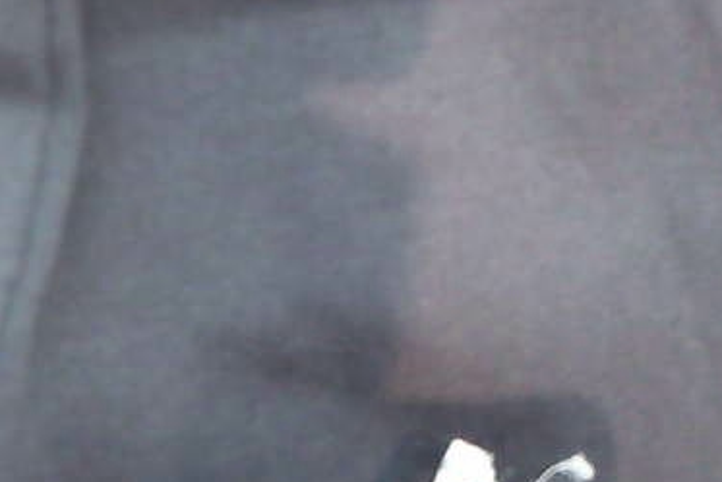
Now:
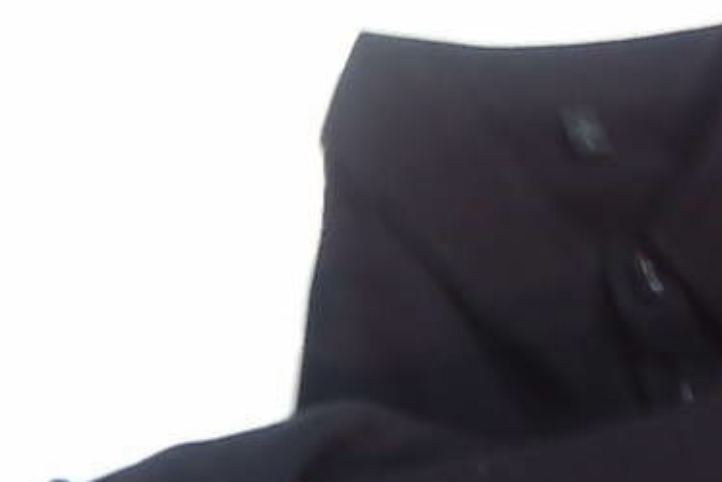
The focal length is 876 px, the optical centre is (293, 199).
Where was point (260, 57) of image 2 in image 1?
out of view
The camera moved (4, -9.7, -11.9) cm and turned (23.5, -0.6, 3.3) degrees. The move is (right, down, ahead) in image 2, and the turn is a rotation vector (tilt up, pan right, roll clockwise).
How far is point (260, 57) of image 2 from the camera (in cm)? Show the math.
In image 1: out of view, so can't triangulate
Depth ≈ 29.4 cm
